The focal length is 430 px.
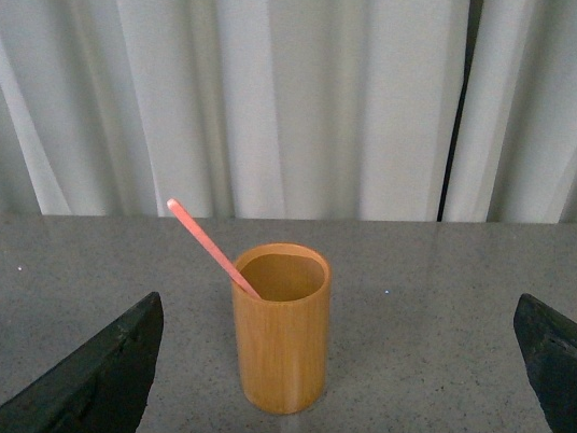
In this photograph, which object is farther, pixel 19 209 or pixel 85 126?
pixel 19 209

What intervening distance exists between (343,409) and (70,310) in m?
0.329

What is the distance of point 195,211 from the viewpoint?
672 mm

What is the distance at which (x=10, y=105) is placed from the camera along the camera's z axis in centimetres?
57.8

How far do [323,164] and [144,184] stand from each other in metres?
0.288

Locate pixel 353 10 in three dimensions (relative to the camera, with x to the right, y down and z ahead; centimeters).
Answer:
(8.0, -25.4, 51.9)

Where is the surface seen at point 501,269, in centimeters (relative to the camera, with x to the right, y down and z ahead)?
(27.3, 6.8, 54.3)

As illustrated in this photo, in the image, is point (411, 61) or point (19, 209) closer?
point (411, 61)

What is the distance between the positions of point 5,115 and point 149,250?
0.957 feet

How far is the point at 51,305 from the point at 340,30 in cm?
48.4

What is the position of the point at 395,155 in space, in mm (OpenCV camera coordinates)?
(149, -85, 593)

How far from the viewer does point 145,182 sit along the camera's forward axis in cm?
67.7

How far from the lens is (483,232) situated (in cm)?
61.4

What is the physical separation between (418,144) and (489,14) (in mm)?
176

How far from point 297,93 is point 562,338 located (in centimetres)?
50.3

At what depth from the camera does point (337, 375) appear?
1.342ft

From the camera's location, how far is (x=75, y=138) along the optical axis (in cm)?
61.4

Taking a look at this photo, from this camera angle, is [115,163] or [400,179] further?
[115,163]

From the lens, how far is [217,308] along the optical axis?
0.493 m

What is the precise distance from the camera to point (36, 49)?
0.539 m

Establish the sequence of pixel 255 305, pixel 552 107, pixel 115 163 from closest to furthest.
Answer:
pixel 255 305 < pixel 552 107 < pixel 115 163

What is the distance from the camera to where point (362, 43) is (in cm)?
53.6

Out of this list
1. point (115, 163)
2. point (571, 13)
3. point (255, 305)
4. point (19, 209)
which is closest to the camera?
point (255, 305)
